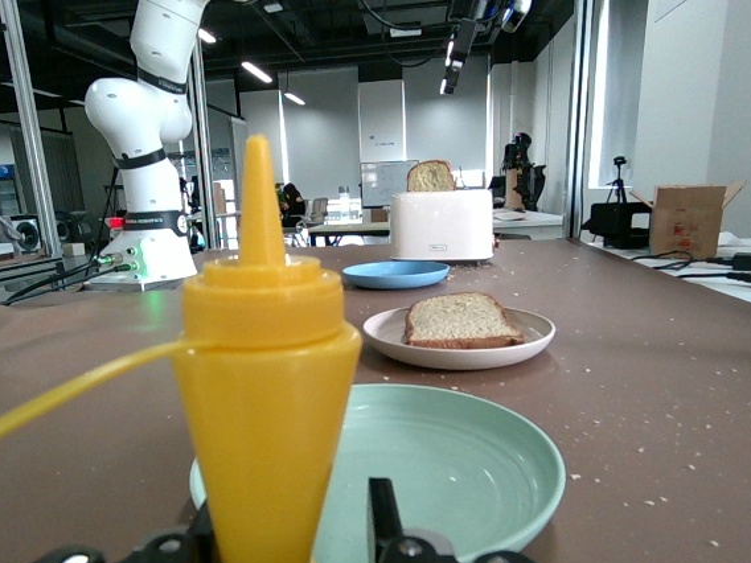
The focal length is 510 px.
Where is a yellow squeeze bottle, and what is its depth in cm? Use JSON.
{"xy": [265, 362], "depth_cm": 8.9}
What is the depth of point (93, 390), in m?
0.473
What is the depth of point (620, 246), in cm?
138.6
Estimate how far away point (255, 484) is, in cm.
9.8
